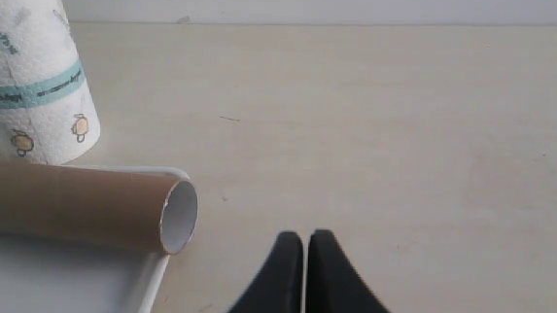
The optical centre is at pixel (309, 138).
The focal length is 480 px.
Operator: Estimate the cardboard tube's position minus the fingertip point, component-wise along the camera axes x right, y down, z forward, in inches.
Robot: [-4.3, 0.5, 7.0]
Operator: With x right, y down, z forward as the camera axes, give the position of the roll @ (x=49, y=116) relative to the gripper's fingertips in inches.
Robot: [-8.4, -2.0, 10.9]
